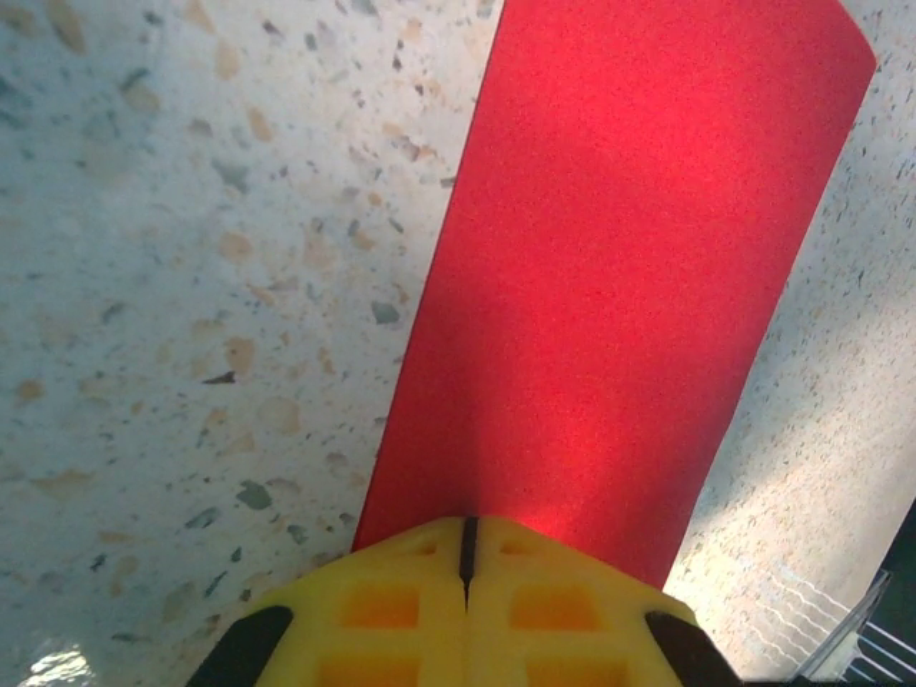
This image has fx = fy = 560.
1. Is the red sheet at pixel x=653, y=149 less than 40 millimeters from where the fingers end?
No
